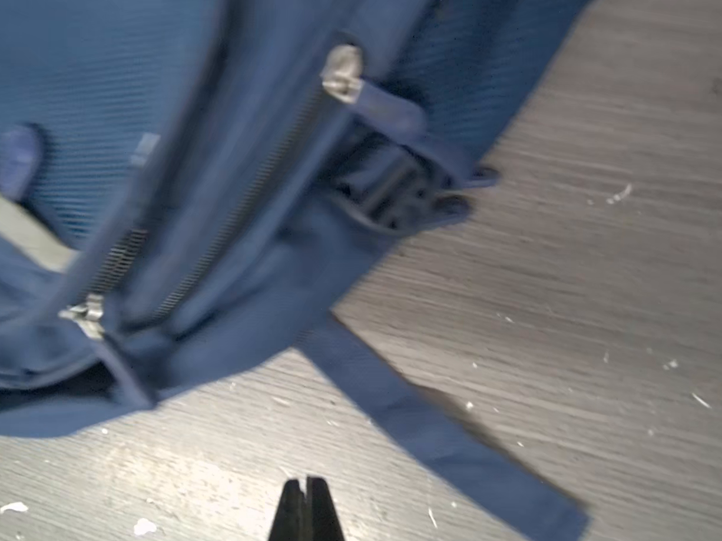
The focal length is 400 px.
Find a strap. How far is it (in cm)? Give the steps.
Position in the image: (509, 493)
Endpoints: (422, 463), (455, 421)
Span in pixels = sqrt((455 - 422)**2 + (463 - 421)**2) = 53 px
True span ~ 2.3 cm
Distance = focal length * true span / span in pixels = 400 * 2.3 / 53 = 17.4 cm
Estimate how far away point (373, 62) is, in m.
0.122
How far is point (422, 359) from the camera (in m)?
0.183
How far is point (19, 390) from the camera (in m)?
0.182
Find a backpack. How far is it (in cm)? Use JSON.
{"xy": [113, 132], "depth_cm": 12.1}
